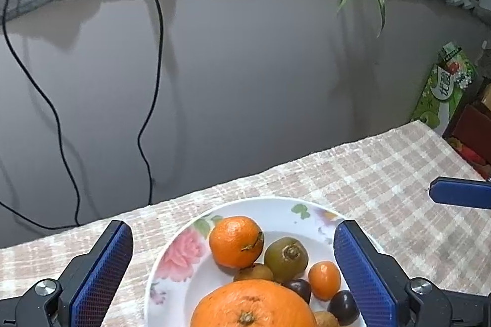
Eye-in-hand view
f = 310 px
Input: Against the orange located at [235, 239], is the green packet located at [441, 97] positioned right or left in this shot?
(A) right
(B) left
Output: (A) right
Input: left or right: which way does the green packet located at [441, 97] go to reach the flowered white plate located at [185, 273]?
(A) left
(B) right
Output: (A) left
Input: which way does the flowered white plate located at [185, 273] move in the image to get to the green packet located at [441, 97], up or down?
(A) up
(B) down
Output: (A) up
